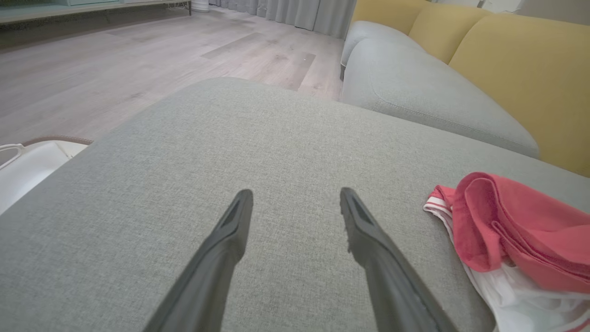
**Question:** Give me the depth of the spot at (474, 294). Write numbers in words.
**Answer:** eighteen centimetres

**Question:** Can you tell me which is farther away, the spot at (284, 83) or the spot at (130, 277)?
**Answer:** the spot at (284, 83)

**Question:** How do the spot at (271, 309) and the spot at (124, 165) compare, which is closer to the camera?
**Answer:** the spot at (271, 309)

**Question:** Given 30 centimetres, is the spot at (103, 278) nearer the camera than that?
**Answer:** yes

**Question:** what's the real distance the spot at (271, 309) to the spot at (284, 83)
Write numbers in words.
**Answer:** one hundred fifty-two centimetres

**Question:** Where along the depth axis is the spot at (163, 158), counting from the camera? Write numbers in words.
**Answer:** twenty-four centimetres

